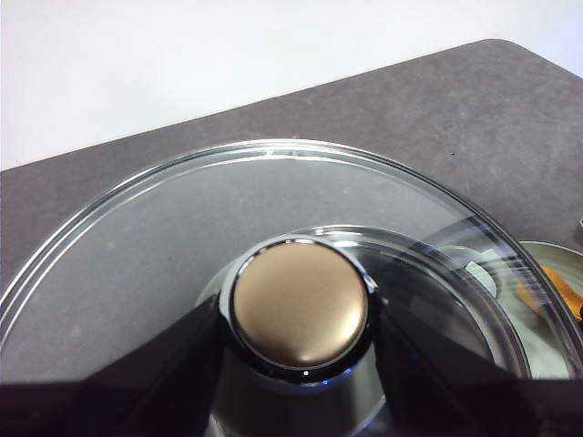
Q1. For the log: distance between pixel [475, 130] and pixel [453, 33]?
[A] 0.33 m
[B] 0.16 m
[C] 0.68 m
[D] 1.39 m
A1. [A] 0.33 m

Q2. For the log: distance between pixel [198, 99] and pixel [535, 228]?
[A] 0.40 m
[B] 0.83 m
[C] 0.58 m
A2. [C] 0.58 m

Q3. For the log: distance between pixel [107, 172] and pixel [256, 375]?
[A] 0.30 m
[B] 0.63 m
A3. [B] 0.63 m

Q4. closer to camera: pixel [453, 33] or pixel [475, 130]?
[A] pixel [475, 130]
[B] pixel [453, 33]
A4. [A] pixel [475, 130]

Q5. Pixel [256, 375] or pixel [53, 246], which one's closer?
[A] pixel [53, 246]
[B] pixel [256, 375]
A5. [B] pixel [256, 375]

